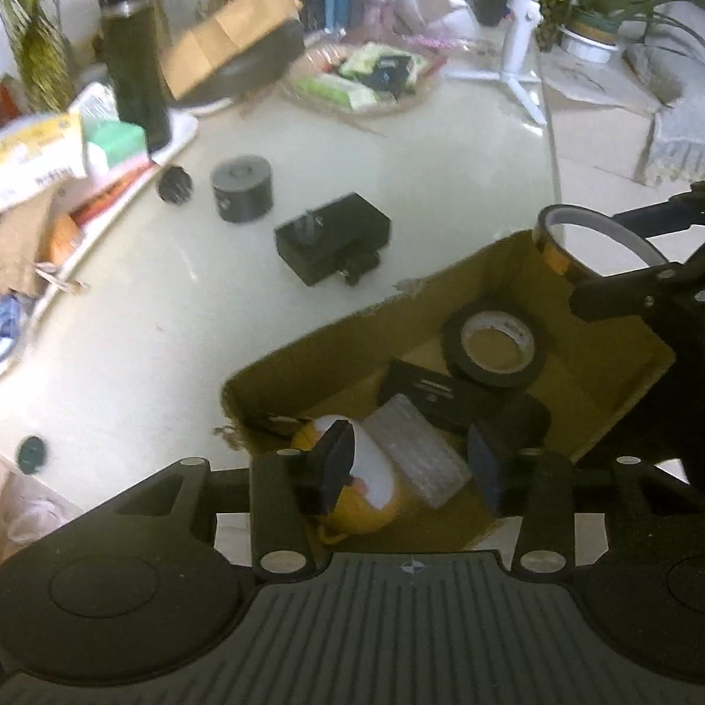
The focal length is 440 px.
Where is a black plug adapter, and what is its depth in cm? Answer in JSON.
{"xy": [330, 236], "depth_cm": 33.9}
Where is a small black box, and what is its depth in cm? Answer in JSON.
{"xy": [440, 395], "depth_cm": 27.5}
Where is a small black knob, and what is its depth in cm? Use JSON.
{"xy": [175, 186], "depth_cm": 37.3}
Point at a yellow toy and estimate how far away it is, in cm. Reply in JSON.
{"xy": [357, 493], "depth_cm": 20.5}
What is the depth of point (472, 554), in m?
0.063
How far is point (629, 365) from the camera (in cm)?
26.3
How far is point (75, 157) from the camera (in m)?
0.296
